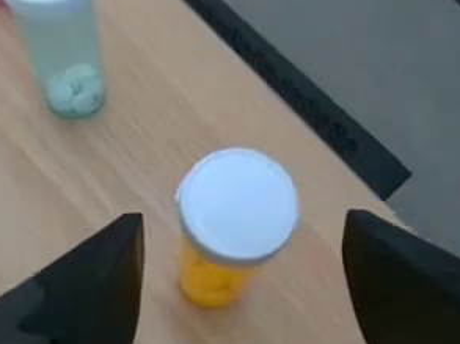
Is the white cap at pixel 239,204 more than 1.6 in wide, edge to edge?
Nope
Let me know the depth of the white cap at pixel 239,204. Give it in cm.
11.1 cm
